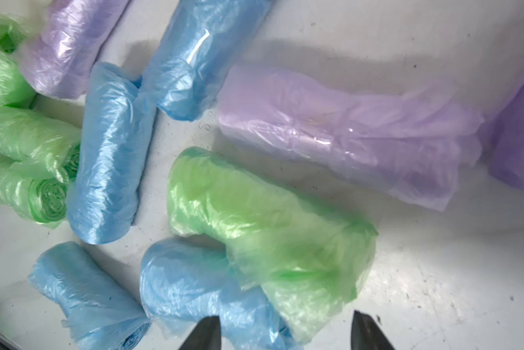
Measured at the fingertips, my distance to the green roll at 271,241 is 34 millimetres.
Lining my fingers up with the blue roll at 196,290 takes a sideways move of 48 millimetres left.
For the fingertips to be even with the blue roll at 196,290, the arm must advance 45 millimetres.
